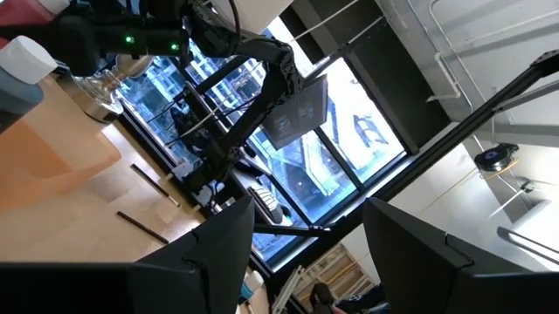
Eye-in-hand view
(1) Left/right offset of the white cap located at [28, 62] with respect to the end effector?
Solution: left 191 mm
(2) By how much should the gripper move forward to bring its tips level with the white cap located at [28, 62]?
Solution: 114 mm
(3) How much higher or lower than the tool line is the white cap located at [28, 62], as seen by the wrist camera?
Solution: up 53 mm
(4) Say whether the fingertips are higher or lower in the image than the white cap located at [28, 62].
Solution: lower
